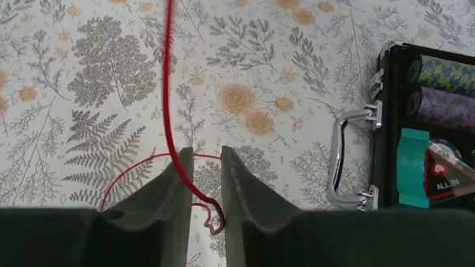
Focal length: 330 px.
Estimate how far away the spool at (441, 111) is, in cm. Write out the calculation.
Actual span ≈ 3.2 cm
Edge pixels: (439, 124), (446, 92)
Span in pixels = √((446 − 439)² + (124 − 92)²) = 33 px
Distance = focal length × actual span / span in pixels = 330 × 3.2 / 33 = 32.0 cm
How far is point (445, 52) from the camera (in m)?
0.364
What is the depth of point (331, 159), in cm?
34.2
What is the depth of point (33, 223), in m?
0.033
